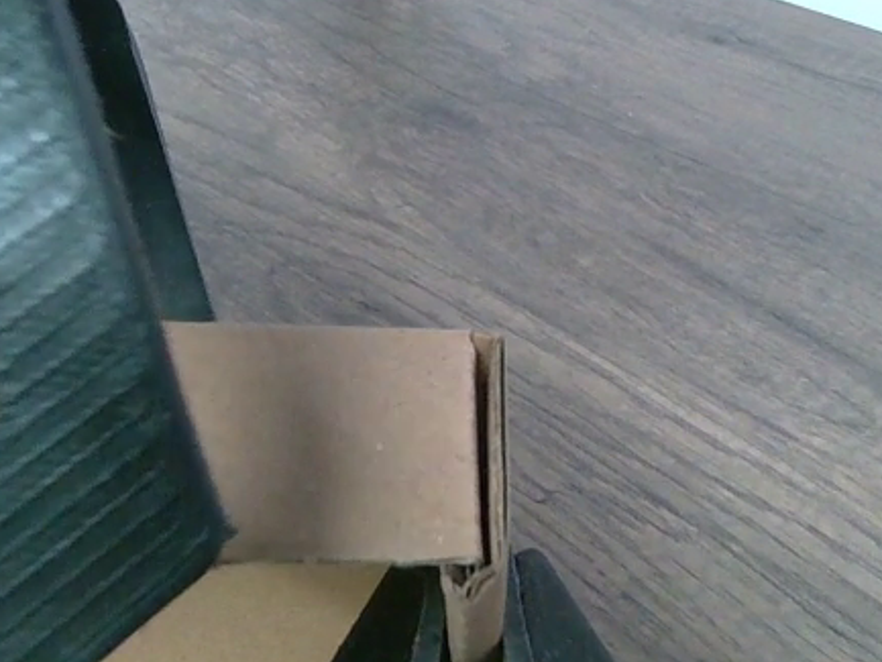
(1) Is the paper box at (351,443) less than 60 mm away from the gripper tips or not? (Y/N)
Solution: Y
